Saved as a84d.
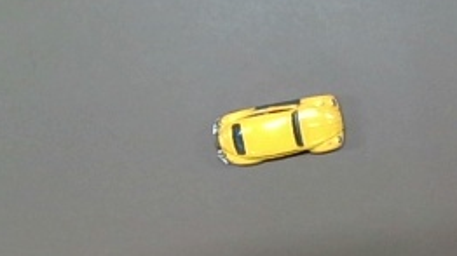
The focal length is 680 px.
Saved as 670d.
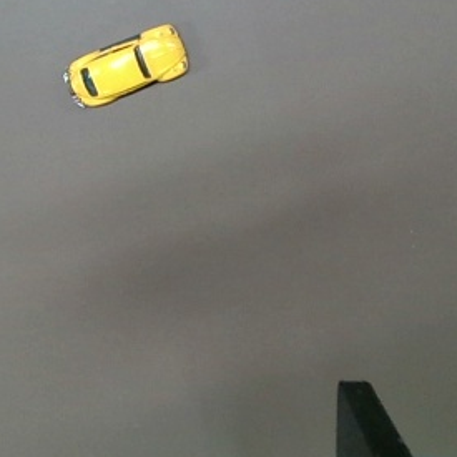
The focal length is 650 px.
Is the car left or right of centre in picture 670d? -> Left.
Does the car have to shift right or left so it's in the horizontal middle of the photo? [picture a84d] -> Left.
